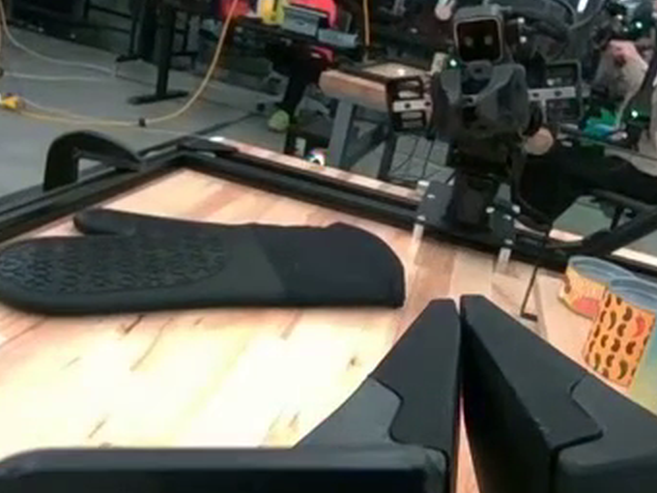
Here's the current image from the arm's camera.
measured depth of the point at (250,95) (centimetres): 445.3
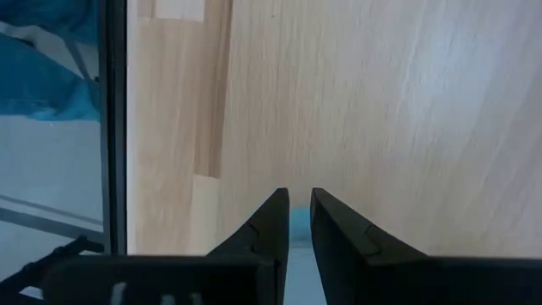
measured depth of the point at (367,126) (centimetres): 12.7
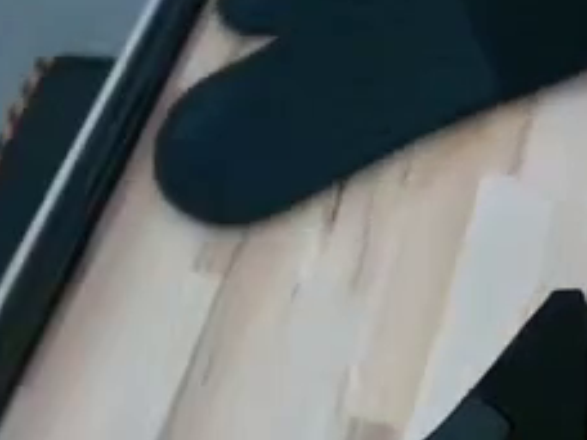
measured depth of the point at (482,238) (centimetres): 45.4
